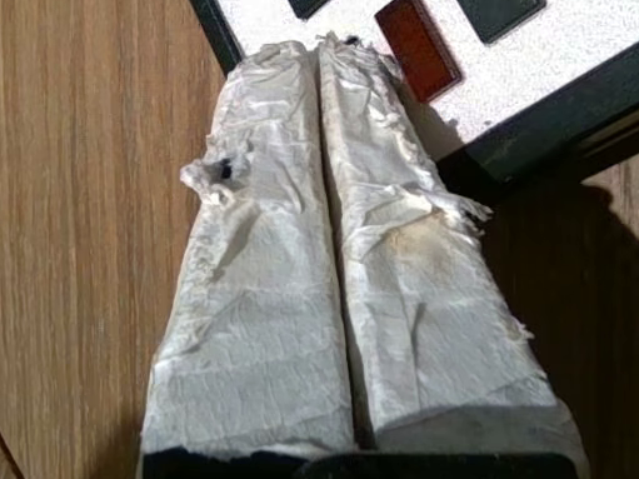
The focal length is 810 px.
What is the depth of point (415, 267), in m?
0.086
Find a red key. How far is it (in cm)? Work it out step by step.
Pixel: (419, 44)
Endpoints: (393, 1), (442, 91)
Size in pixels = √((442 − 393)² + (91 − 1)²) = 102 px
Physical size ≈ 1.5 cm
Depth = focal length × physical size / size in pixels = 810 × 1.5 / 102 = 11.9 cm
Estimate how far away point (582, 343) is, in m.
0.144
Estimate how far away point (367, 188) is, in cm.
9.4
